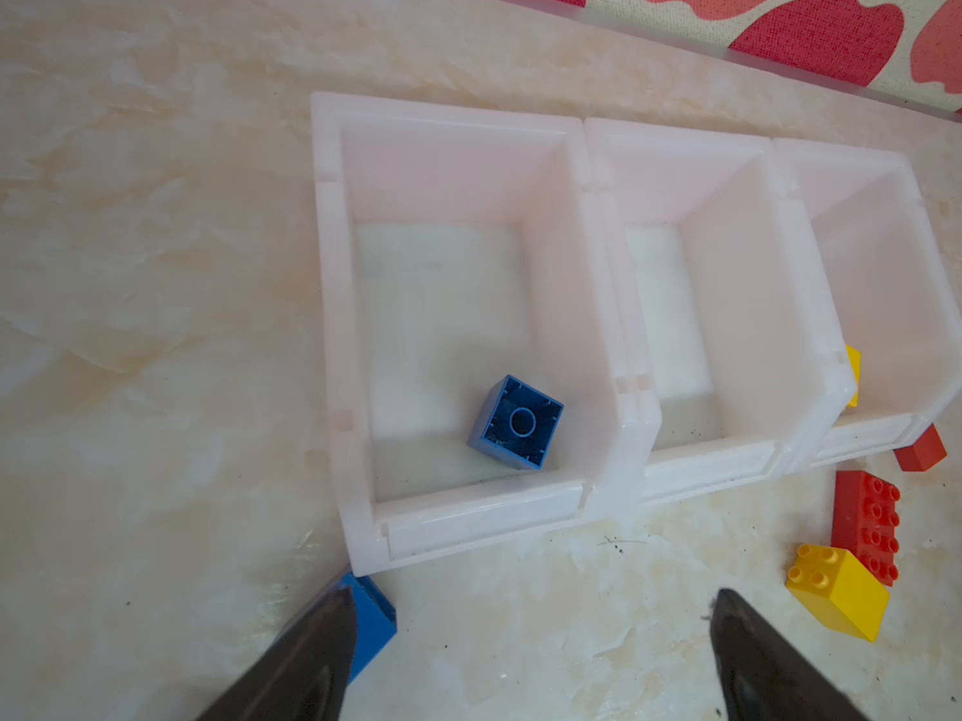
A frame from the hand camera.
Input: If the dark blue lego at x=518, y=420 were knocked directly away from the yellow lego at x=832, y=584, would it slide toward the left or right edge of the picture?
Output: left
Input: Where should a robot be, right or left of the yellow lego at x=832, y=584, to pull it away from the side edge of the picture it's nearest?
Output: left
